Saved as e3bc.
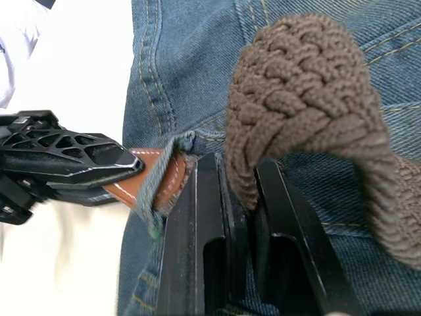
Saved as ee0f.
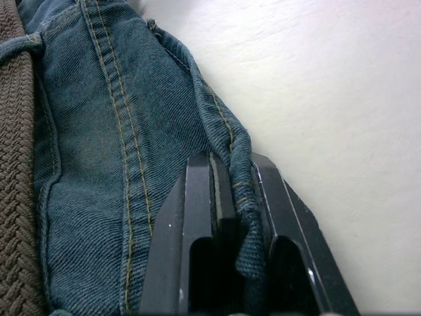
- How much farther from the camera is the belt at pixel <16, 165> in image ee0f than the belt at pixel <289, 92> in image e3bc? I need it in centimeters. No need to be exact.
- 5 cm
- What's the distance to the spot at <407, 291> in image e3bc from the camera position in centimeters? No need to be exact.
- 7 cm
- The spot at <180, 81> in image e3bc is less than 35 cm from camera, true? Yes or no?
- yes
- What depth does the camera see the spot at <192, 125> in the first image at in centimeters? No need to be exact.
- 13 cm
